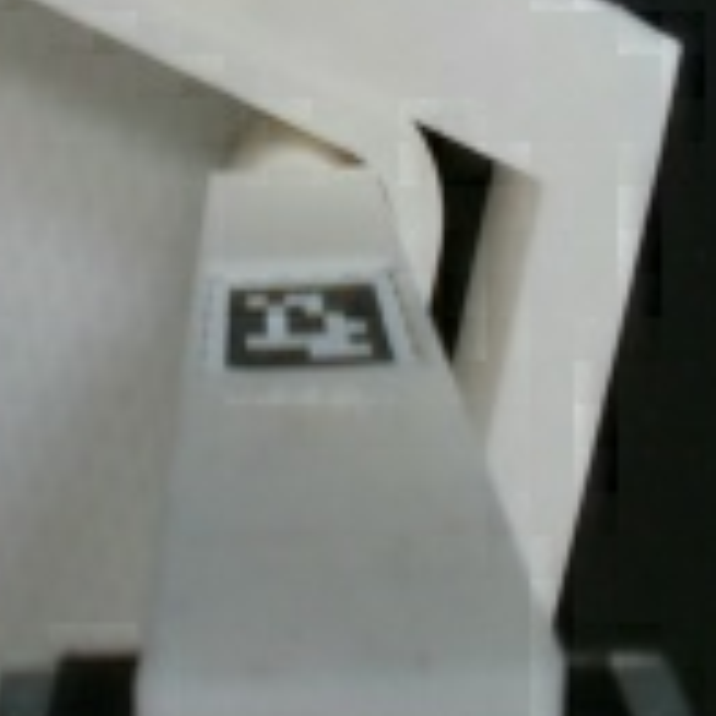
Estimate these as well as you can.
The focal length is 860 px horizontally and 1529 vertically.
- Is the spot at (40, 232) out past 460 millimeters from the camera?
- no
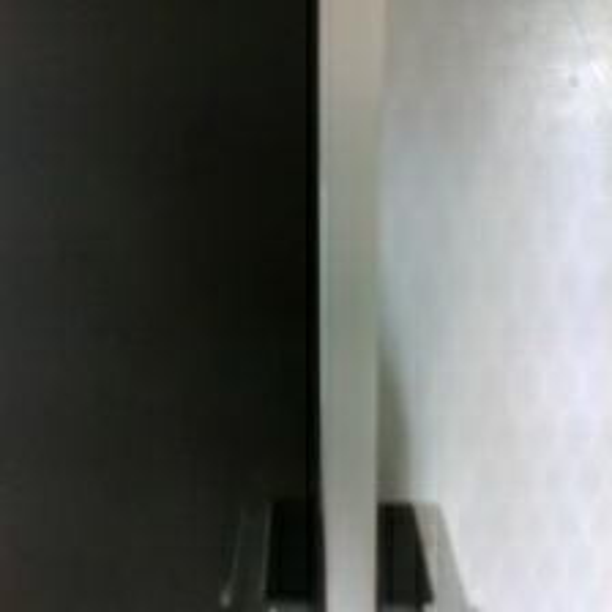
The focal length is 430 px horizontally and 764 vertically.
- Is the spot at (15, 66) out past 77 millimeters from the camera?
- yes
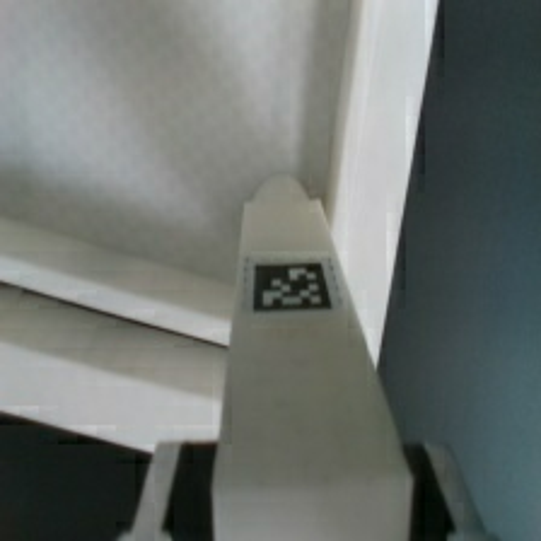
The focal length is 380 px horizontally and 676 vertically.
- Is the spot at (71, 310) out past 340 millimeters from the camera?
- no
